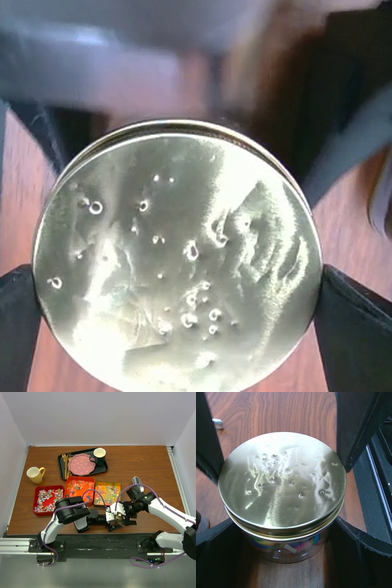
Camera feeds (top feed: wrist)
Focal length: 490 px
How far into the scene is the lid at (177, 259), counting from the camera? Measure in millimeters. The depth is 132 mm.
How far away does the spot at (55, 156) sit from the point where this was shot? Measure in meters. That's 0.157 m.
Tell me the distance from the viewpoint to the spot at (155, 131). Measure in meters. 0.125 m.
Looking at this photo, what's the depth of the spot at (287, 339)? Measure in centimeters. Roughly 13.8 cm from the viewpoint.
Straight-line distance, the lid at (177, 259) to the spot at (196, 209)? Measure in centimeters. ~1.5 cm
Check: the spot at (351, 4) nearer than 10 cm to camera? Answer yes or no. No.
